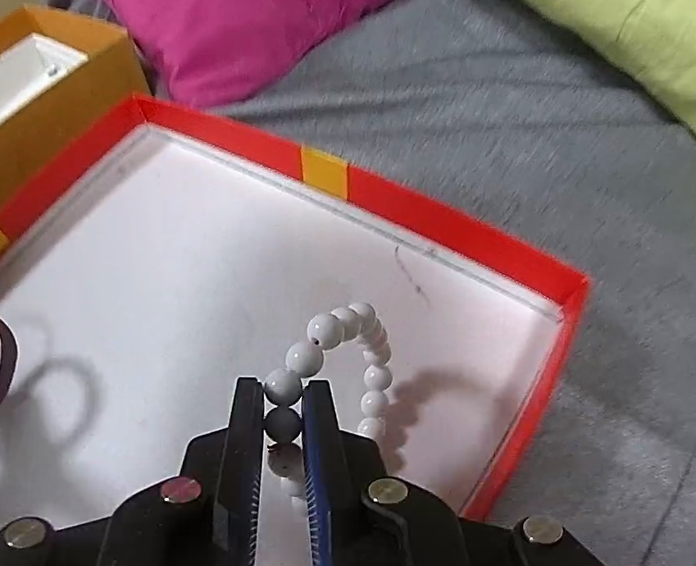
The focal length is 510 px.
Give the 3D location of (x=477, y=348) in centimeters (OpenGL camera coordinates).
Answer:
(5.0, -2.5, -18.7)

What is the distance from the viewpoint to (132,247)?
0.747 ft

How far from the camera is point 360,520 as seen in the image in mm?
78

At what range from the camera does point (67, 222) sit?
0.797 feet

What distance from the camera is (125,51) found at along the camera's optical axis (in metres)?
0.274

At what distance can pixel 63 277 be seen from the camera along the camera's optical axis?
221mm

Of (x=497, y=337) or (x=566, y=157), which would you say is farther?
(x=566, y=157)

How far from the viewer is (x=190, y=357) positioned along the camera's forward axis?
0.191 m

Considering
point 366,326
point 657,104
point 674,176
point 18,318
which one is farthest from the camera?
point 657,104

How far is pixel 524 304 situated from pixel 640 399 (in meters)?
0.066

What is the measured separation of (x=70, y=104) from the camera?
10.30 inches

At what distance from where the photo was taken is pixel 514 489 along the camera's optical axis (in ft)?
0.536

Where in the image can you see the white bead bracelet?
(352, 346)

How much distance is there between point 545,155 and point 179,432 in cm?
22.5

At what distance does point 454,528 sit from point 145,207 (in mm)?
223

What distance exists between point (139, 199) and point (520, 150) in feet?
0.676

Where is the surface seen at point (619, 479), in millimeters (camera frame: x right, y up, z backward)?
(106, -74, -162)

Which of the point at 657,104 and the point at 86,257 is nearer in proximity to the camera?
the point at 86,257
